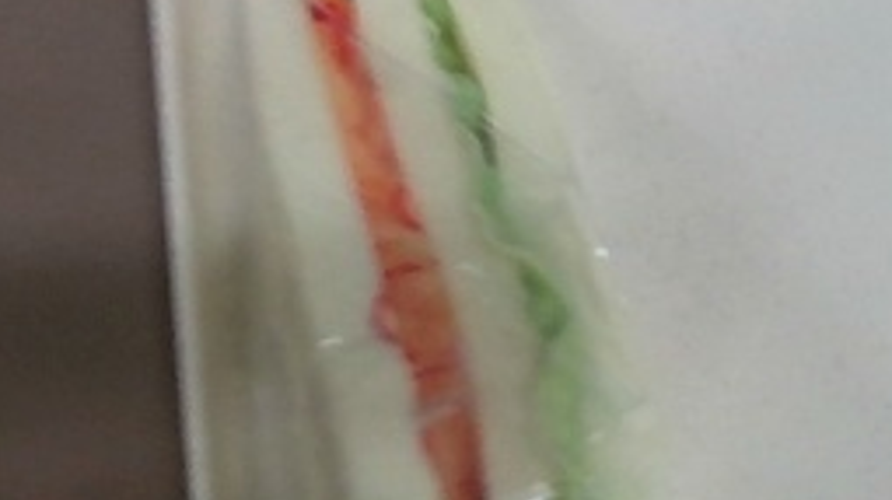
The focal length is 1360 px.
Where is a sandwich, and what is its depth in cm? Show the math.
Location: (439, 263)
Edge pixels: (313, 400), (613, 333)
Apparent size = sqrt((613 - 313)^2 + (400 - 333)^2) = 307 px
Physical size ≈ 4.4 cm
Depth = focal length * physical size / apparent size = 1360 * 4.4 / 307 = 19.5 cm
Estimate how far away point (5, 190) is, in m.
0.272
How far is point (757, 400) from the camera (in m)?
0.278
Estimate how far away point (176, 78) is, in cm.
26.2
